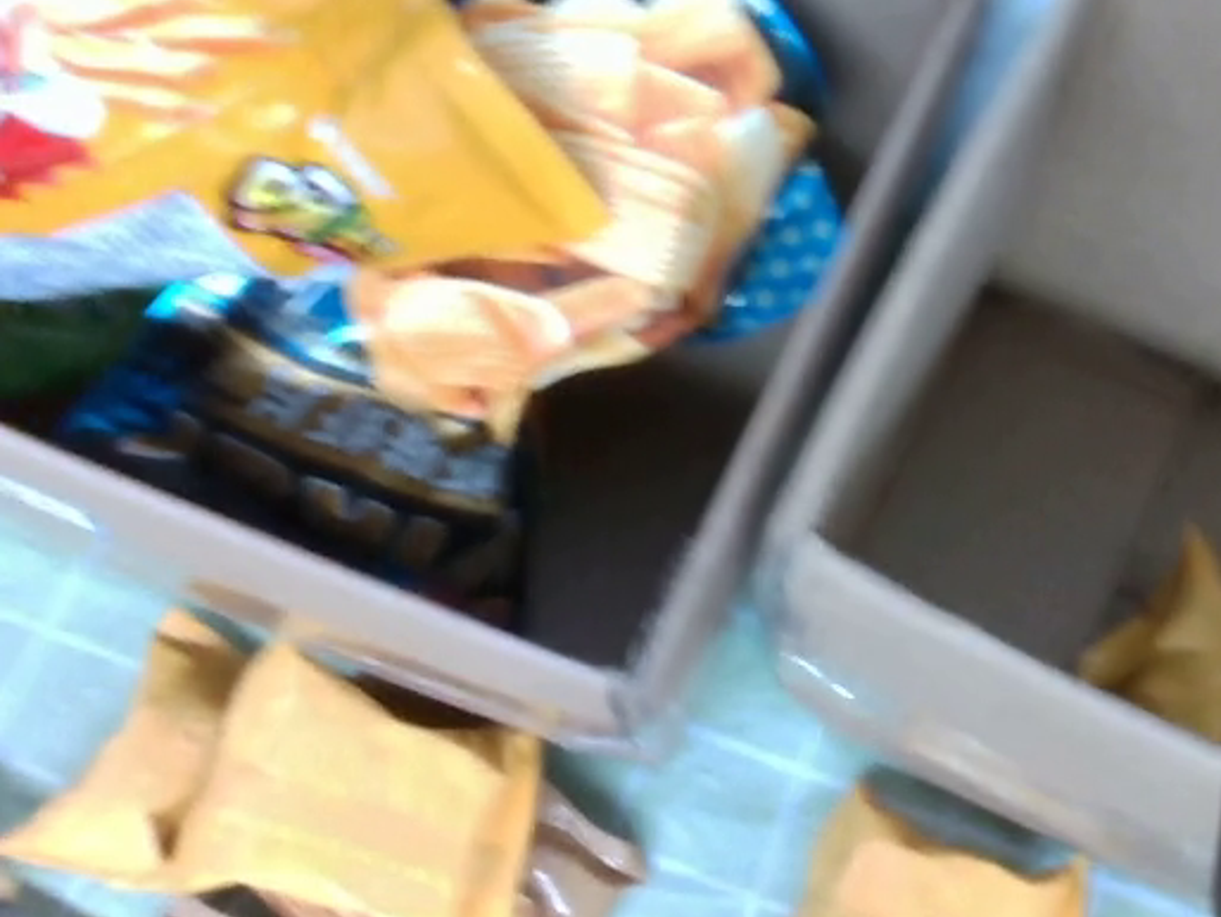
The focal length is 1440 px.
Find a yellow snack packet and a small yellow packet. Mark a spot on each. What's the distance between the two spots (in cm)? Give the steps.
Yellow snack packet: at (1196, 659), depth ≈ 43.9 cm
Small yellow packet: at (894, 899), depth ≈ 40.5 cm
Gap in the image plane ≈ 11.3 cm
Depth gap = 43.9 - 40.5 = 3.4 cm
Total distance = √(gap in the image plane² + depth gap²) = √(11.3² + 3.4²) = 11.8 cm
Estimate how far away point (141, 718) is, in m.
0.41
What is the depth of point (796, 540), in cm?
27.7
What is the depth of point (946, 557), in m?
0.48
